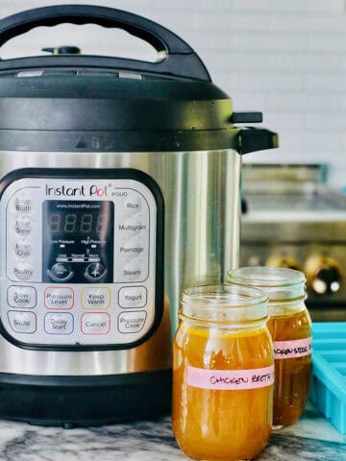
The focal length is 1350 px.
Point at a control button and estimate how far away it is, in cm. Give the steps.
Position in the image: (132, 322)
Edge pixels: (118, 327), (146, 314)
Span in pixels = sqrt((146 - 118)^2 + (327 - 314)^2) = 31 px
True span ≈ 2.5 cm
Depth = focal length * true span / span in pixels = 1350 * 2.5 / 31 = 108.9 cm
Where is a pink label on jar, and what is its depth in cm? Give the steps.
Position in the image: (230, 378)
Edge pixels: (187, 378), (273, 377)
Span in pixels = sqrt((273 - 187)^2 + (378 - 377)^2) = 86 px
True span ≈ 6.6 cm
Depth = focal length * true span / span in pixels = 1350 * 6.6 / 86 = 103.6 cm
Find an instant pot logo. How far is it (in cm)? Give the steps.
Position in the image: (76, 191)
Edge pixels: (45, 190), (107, 191)
Span in pixels = sqrt((107 - 45)^2 + (191 - 190)^2) = 62 px
True span ≈ 5.0 cm
Depth = focal length * true span / span in pixels = 1350 * 5.0 / 62 = 108.9 cm
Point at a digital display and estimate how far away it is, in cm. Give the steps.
Position in the image: (78, 241)
Edge pixels: (78, 201), (78, 282)
Span in pixels = 282 - 201 = 81 px
True span ≈ 6.7 cm
Depth = focal length * true span / span in pixels = 1350 * 6.7 / 81 = 111.7 cm
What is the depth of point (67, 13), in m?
1.194
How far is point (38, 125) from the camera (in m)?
1.092
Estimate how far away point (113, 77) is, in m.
1.125
